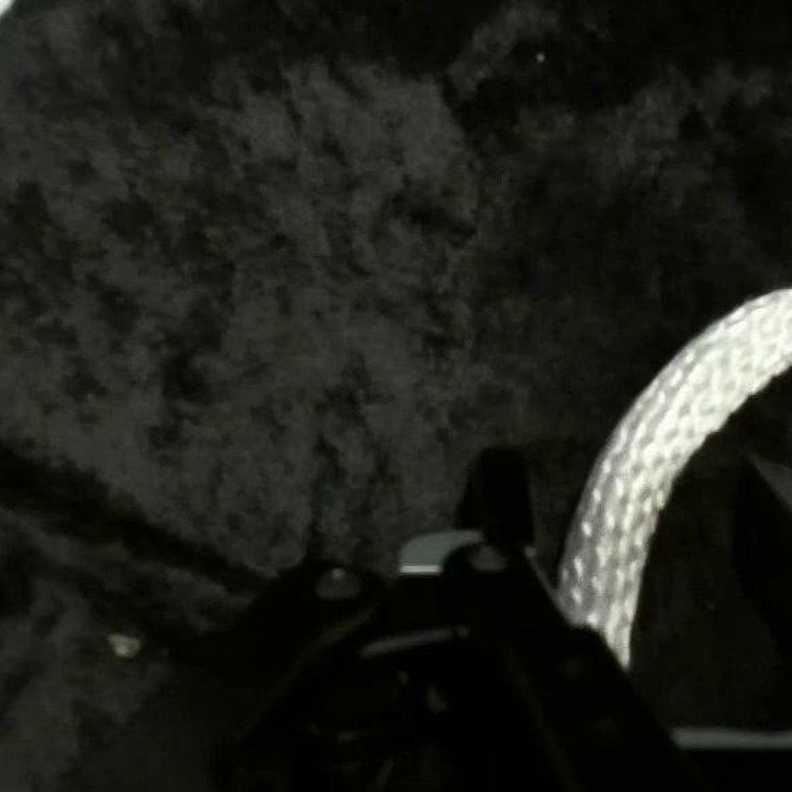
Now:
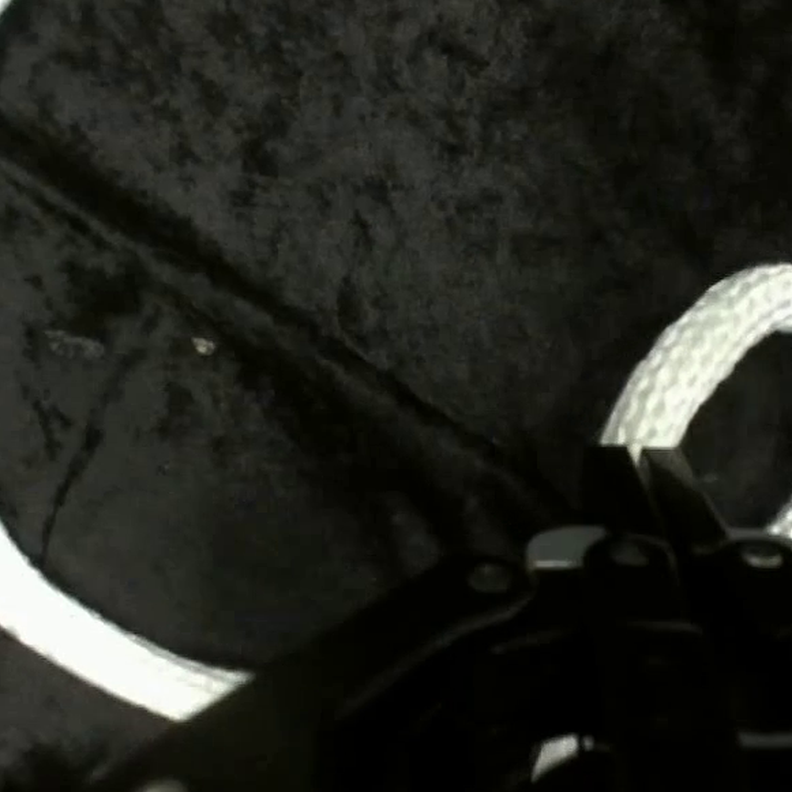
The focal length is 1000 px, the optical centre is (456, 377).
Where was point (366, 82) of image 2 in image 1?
[319, 269]
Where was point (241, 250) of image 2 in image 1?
[168, 504]
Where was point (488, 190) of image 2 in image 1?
[489, 388]
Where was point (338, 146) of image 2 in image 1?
[290, 354]
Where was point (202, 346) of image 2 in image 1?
[122, 647]
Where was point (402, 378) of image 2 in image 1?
hidden
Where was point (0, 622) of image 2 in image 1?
out of view
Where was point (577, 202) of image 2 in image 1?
[607, 393]
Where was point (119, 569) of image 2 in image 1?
out of view
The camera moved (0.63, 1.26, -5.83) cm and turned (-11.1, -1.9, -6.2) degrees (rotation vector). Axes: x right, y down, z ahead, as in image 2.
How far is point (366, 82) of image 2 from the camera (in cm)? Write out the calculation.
Same point in image 1: (319, 269)
Lens distortion: small
Without the rotation = (319, 269) rotated by (11.1, 1.9, 6.2) degrees = (371, 54)
Disparity in y = 54 − 82 = -28 px
Pixels from centre = 54 − 377 = -323 px
Depth = (focal length × move down − pixels from centre × move ahead) ÷ disparity = (1000 × 1.26 − (-323) × (-5.83)) ÷ (-28) = (1260 − 1883.09) ÷ (-28) = -623.09 ÷ (-28) = 22.3 cm
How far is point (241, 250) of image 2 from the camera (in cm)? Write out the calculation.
Same point in image 1: (168, 504)
Lens distortion: small
Without the rotation = (168, 504) rotated by (11.1, 1.9, 6.2) degrees = (203, 280)
Disparity in x = 203 − 241 = -38 px
Pixels from centre = 203 − 456 = -253 px
Depth = (focal length × move right − pixels from centre × move ahead) ÷ disparity = (1000 × 0.63 − (-253) × (-5.83)) ÷ (-38) = (630 − 1474.99) ÷ (-38) = -844.99 ÷ (-38) = 22.2 cm
